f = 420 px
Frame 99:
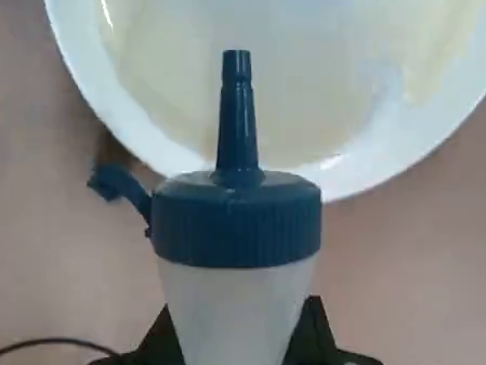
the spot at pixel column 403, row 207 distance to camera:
24.6 centimeters
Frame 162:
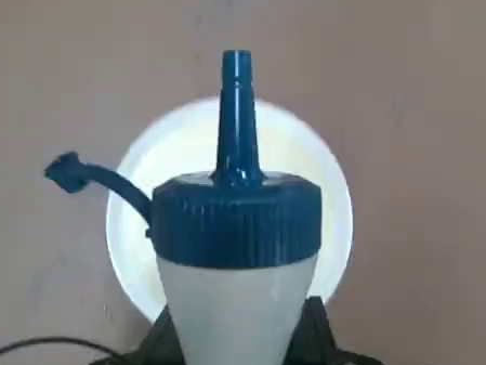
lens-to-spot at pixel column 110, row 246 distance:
29.1 centimeters
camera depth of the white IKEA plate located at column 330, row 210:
32.7 centimeters
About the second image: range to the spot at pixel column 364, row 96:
36.4 centimeters
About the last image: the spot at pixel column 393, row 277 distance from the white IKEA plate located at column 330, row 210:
8.6 centimeters
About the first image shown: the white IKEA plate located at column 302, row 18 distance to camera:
17.4 centimeters
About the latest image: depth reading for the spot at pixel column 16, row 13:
32.1 centimeters
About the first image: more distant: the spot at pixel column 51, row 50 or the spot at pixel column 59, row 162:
The spot at pixel column 59, row 162
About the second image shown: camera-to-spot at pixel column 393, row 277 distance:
35.0 centimeters
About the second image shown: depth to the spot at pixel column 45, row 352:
29.9 centimeters
